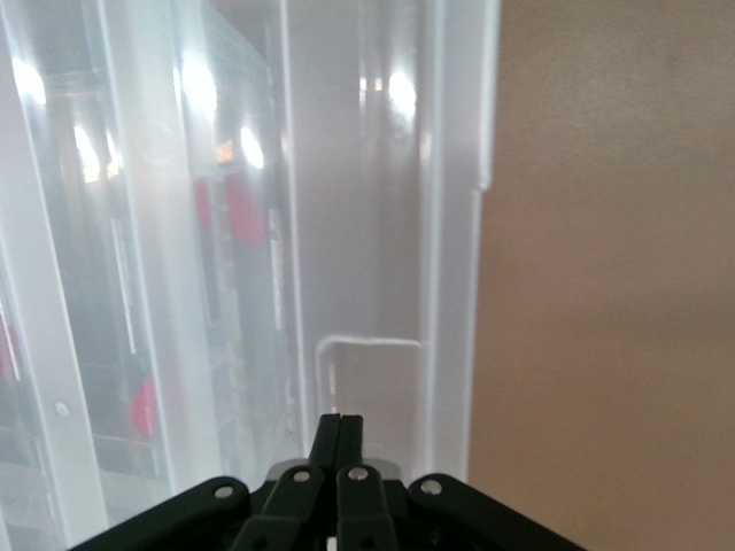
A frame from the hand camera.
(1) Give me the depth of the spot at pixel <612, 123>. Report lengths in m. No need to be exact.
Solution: 0.27
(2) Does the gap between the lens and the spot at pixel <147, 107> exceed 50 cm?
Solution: No.
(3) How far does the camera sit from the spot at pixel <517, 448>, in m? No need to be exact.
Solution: 0.34
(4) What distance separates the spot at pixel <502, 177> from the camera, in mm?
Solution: 293
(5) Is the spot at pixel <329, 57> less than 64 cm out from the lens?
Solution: Yes.
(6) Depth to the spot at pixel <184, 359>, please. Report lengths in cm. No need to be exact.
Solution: 33
